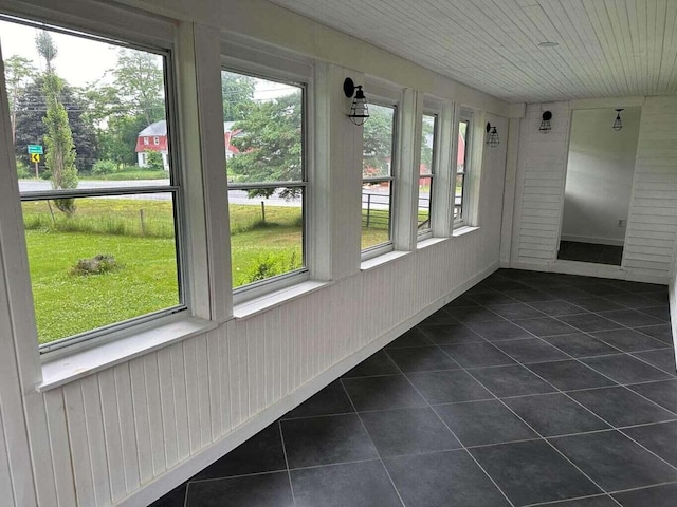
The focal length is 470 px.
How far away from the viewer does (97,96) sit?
183 centimetres

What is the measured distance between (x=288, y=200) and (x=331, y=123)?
22.1 inches

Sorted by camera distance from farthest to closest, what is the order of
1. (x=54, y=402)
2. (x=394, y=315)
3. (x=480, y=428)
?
1. (x=394, y=315)
2. (x=480, y=428)
3. (x=54, y=402)

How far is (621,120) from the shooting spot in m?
7.95

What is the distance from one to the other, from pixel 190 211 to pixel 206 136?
358 millimetres

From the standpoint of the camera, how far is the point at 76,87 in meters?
1.76

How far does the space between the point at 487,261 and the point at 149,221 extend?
5157mm

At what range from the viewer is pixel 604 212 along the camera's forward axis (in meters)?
8.33

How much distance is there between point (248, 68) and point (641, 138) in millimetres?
5526

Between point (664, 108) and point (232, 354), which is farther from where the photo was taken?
point (664, 108)

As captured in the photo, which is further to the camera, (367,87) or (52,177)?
(367,87)

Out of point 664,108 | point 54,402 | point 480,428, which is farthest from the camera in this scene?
point 664,108

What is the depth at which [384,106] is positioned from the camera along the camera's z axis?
12.3ft

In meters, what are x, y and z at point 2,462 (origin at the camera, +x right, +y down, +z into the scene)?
(-1.13, 0.71, 1.57)

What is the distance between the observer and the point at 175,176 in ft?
7.14

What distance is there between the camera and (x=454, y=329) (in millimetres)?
4402

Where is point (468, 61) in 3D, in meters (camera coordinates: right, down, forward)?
(1.04, -1.53, 3.71)

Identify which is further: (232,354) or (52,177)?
(232,354)

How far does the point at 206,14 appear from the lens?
2.05m

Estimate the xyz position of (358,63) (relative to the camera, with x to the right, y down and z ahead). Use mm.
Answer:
(130, -1265, 3100)

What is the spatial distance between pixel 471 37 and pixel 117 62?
7.03 feet

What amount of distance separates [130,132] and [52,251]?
1.91 feet

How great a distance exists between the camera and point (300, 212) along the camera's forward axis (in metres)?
3.03
